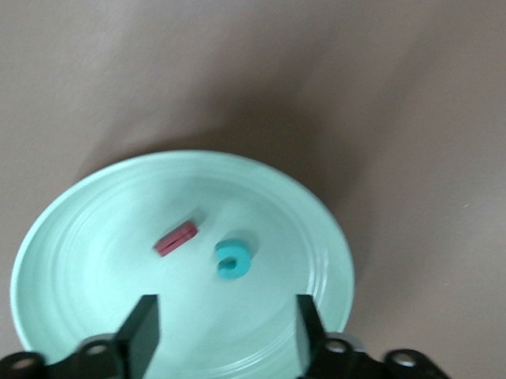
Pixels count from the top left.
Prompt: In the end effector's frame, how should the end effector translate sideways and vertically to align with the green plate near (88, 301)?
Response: Left by 9.0 cm, then down by 2.2 cm.

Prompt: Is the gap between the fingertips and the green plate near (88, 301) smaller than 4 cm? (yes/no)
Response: No.

